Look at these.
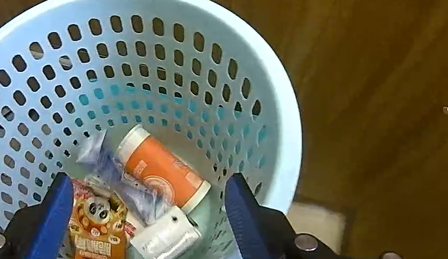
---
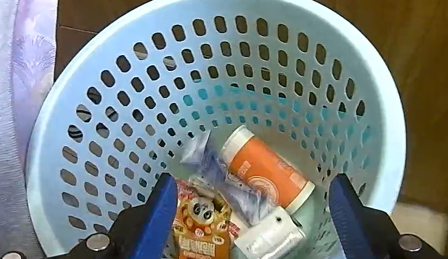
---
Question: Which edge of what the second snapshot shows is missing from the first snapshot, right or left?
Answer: left

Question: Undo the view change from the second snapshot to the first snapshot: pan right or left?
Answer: left

